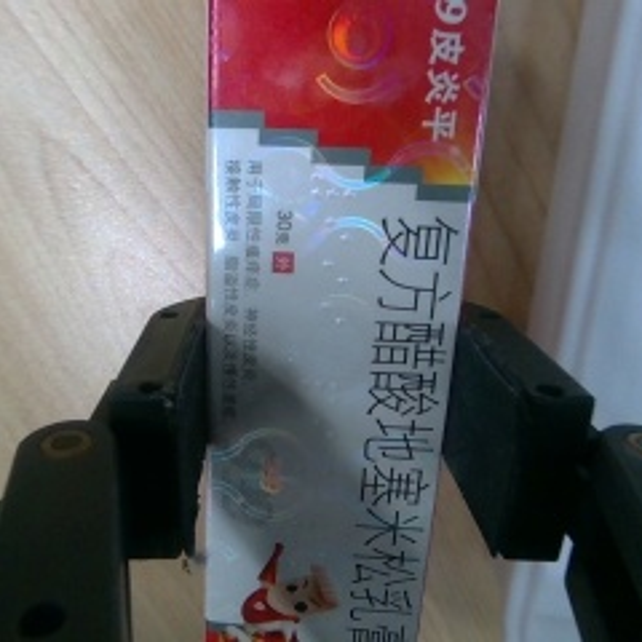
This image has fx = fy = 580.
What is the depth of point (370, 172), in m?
0.080
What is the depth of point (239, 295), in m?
0.086
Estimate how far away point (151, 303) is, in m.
0.142
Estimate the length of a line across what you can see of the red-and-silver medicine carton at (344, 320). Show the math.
Actual size ≈ 3.6 cm
Endpoints: (211, 320), (457, 321)
Apparent size = √((457 − 211)² + (321 − 320)²) = 246 px
